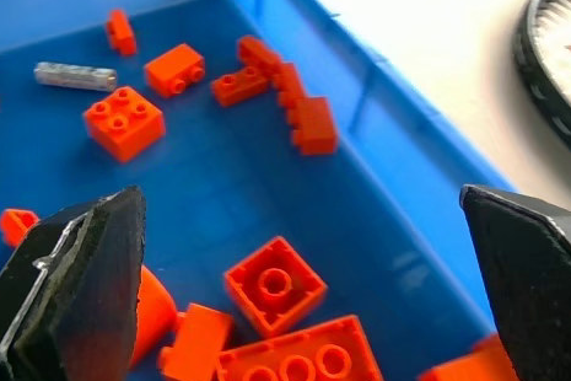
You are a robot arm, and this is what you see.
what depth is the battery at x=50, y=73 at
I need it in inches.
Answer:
11.3 in
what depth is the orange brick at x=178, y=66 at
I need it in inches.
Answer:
11.3 in
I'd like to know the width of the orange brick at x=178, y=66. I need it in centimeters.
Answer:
2.5 cm
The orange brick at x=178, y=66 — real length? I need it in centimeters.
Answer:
3.6 cm
